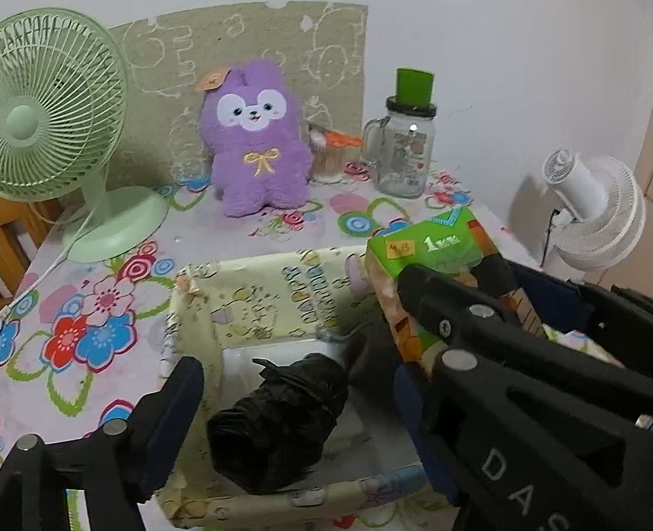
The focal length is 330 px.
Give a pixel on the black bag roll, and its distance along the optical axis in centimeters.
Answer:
(279, 428), 15.0 centimeters

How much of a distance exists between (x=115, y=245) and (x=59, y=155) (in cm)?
15.4

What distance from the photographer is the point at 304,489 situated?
10.8cm

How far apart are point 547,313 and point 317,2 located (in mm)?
491

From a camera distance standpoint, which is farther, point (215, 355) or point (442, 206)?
point (442, 206)

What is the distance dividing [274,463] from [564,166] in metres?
0.698

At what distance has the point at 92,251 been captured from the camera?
0.342 m

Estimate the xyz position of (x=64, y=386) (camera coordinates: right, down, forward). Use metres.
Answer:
(-0.239, 0.111, 0.215)

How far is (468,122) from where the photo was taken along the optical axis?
56.1 cm

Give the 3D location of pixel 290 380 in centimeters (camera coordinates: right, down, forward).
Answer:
(-1.9, 6.3, 17.1)

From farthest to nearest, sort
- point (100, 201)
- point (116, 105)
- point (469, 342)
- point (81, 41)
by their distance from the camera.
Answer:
1. point (100, 201)
2. point (116, 105)
3. point (81, 41)
4. point (469, 342)

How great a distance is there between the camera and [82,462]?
0.173 ft

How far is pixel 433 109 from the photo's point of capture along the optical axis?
39.4 centimetres

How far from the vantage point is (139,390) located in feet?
0.746

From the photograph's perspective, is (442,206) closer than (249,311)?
No

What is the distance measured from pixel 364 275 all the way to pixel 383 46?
41.7 cm

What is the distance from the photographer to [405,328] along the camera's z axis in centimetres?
12.5

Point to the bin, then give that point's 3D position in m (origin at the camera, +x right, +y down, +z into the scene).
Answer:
[239,301], at (-0.061, 0.025, 0.222)

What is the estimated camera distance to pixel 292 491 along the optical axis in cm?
10.7
